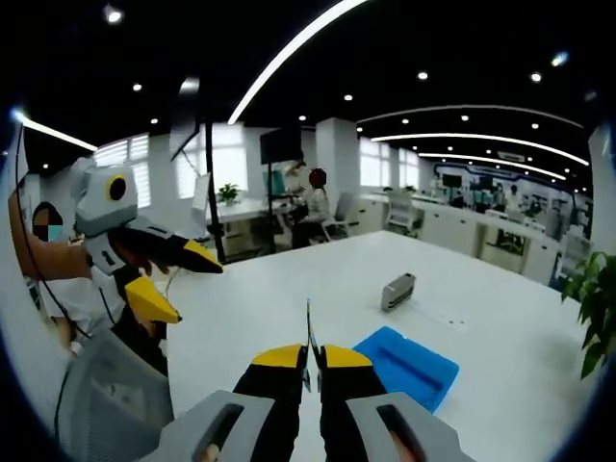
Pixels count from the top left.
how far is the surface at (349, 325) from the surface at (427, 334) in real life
0.18 m
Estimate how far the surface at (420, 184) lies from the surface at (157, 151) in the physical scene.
7.12 m
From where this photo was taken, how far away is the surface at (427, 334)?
0.37 m
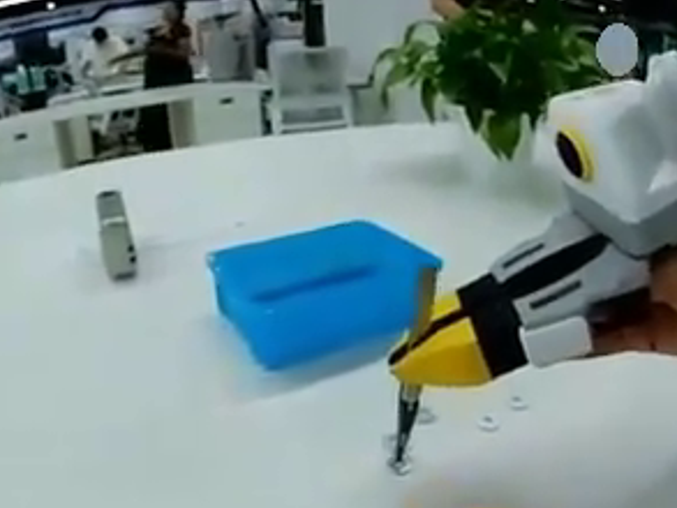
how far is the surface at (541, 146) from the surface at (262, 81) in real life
2.32 m
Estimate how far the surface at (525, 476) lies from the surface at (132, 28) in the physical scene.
5.66 m
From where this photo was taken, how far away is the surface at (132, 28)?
4.69 m
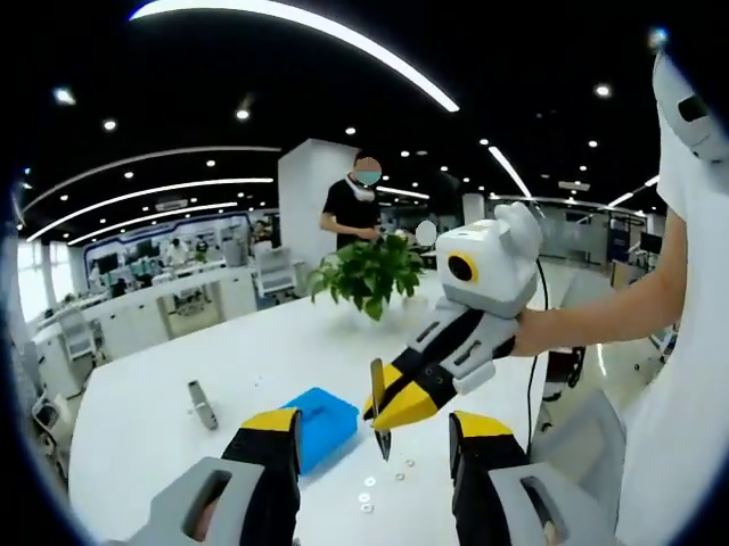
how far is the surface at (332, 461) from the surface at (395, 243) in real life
0.63 m
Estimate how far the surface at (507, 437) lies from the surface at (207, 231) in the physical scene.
6.17 m
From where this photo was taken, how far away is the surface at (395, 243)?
0.76 m
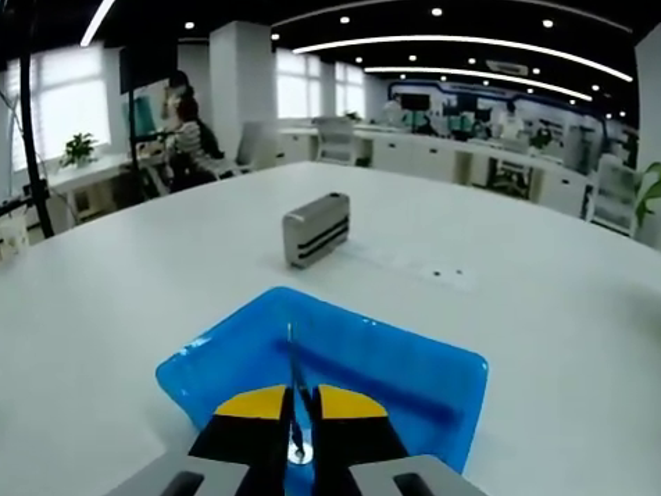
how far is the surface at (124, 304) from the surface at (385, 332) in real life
0.28 m
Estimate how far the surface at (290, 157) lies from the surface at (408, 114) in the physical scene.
2.89 m
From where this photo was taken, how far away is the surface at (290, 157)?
3.30 m
